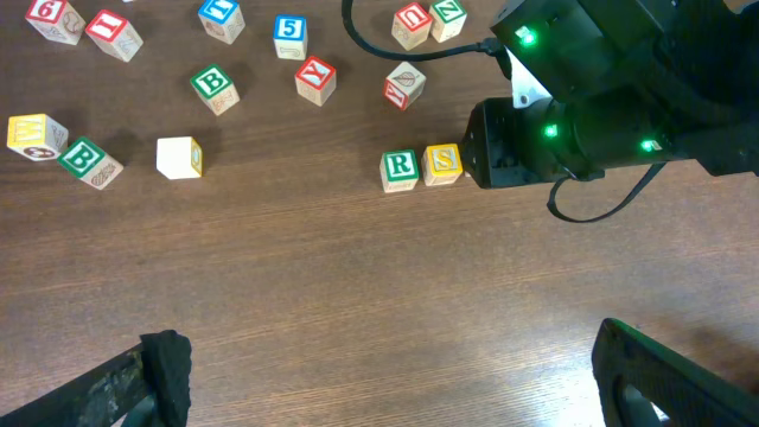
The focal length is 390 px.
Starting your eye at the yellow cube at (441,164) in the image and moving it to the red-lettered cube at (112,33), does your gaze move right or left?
left

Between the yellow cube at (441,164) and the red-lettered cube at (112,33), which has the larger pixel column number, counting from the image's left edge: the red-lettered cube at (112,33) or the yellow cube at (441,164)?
the yellow cube

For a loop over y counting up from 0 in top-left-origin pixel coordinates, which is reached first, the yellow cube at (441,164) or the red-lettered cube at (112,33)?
the red-lettered cube

